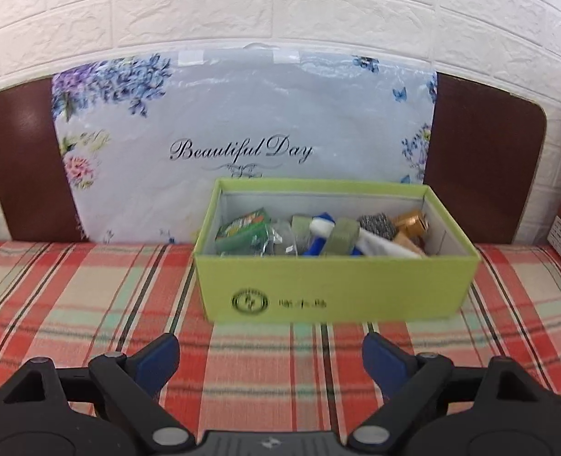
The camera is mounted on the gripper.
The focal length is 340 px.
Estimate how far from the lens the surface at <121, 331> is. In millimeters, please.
Estimated at 319 mm.
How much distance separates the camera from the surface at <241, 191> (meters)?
Roughly 0.430 m.
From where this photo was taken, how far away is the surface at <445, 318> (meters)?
Estimated at 0.349 m.
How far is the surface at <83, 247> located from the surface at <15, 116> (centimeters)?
That's roughly 22.5 cm.
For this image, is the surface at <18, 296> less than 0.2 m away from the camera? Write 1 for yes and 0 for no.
0
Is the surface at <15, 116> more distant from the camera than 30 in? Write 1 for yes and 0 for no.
0
